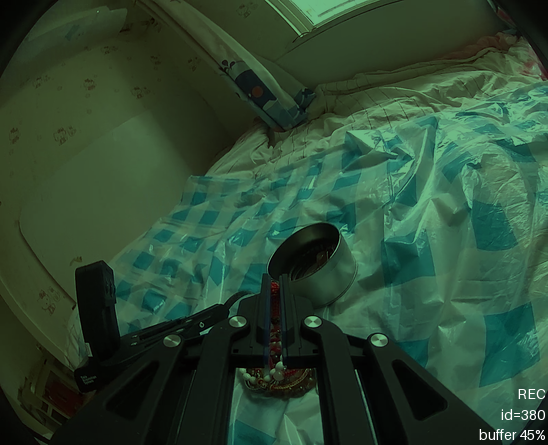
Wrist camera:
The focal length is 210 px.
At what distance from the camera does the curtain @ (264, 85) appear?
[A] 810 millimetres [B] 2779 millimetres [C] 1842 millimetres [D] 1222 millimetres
A

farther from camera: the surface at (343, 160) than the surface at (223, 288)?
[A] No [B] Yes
B

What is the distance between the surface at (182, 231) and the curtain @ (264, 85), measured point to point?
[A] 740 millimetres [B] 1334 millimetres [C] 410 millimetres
A

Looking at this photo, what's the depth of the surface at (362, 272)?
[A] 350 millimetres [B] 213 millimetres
B

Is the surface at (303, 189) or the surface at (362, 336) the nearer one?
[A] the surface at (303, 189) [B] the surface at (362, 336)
B

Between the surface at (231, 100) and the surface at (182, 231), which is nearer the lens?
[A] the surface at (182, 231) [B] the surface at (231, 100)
A

